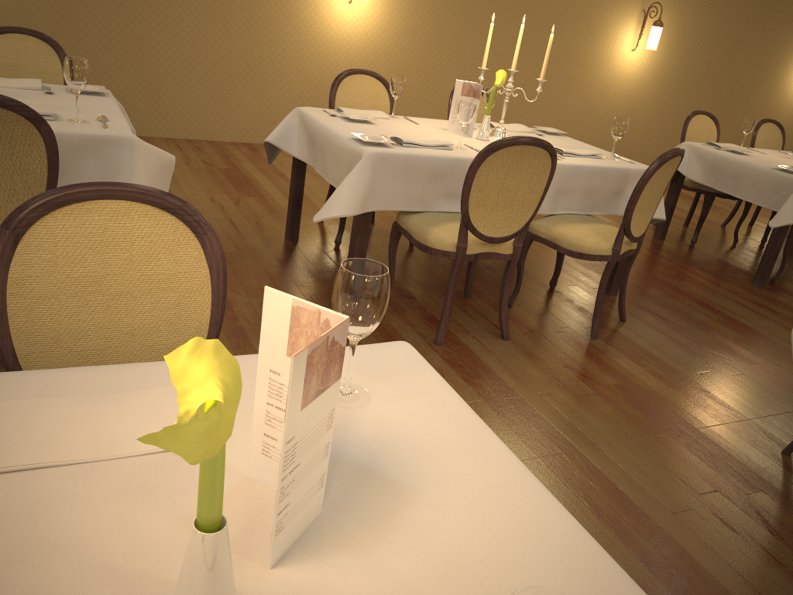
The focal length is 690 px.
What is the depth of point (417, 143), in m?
3.250
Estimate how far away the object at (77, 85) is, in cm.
254.2
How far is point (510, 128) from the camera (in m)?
4.184
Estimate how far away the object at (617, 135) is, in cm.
375.1
